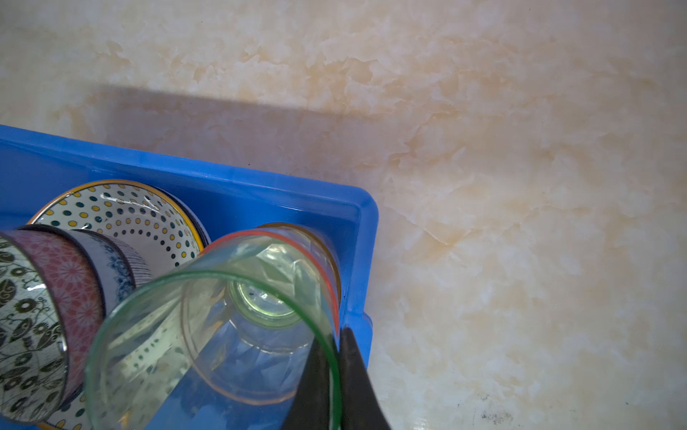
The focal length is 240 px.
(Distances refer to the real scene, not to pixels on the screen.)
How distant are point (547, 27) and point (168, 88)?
0.443 metres

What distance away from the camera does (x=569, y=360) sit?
21.7 cm

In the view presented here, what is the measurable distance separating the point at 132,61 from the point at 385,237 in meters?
0.388

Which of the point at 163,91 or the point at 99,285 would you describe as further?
the point at 163,91

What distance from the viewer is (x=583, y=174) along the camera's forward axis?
23.4cm

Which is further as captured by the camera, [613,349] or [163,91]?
[163,91]

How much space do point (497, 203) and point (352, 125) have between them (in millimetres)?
167

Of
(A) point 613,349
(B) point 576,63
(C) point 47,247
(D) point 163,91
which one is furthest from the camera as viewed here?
(D) point 163,91

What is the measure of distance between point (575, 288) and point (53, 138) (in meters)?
0.474

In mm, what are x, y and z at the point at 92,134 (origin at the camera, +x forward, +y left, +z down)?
(311, 312, -84)

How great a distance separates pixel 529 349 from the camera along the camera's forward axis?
22.2 cm

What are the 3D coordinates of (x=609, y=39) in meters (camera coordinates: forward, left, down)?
(0.247, -0.285, -0.158)

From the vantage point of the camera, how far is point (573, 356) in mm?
217

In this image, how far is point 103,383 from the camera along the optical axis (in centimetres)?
8.4

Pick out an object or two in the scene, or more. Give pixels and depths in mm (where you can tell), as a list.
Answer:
- bin (260,178): 171 mm
- top cup (208,334)

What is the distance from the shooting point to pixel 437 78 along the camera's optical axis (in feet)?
0.866

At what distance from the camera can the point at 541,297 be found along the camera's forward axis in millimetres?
226

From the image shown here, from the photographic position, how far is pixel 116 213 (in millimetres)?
248
